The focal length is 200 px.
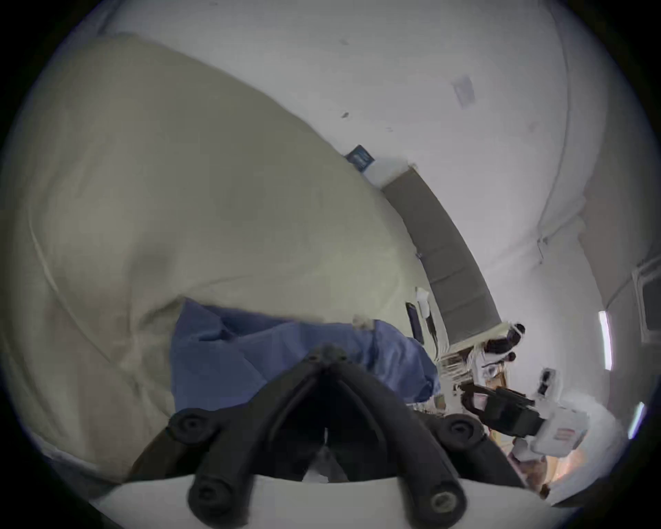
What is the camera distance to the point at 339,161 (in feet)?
2.868

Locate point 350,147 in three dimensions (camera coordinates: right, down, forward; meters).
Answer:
(0.125, -0.746, 1.096)

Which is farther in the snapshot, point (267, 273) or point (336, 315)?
point (336, 315)

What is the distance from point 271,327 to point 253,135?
1.384 feet

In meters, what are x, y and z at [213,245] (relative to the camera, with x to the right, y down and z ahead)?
(-0.129, -0.022, 0.190)

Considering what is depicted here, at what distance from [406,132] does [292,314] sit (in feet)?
4.396

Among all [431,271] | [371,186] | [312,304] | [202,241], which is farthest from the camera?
[371,186]

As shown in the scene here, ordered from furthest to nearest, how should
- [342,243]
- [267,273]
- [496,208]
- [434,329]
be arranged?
[496,208]
[434,329]
[342,243]
[267,273]

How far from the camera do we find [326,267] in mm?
344

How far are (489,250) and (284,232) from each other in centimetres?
411.6

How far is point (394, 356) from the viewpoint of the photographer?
283 millimetres

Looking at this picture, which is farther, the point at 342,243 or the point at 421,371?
the point at 342,243

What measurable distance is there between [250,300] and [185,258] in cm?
8.2

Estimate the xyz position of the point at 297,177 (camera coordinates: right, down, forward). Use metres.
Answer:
(-0.078, -0.204, 0.423)

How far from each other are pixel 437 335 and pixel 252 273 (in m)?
0.811

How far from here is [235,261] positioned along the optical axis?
8.04 inches

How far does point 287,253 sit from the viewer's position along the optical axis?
0.282 meters

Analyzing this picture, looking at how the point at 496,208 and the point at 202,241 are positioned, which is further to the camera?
the point at 496,208

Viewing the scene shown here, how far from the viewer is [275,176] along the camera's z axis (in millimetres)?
353

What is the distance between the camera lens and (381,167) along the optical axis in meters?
1.269

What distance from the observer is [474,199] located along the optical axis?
5.617ft

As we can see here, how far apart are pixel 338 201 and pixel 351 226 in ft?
0.277

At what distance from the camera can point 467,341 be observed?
74.9 centimetres
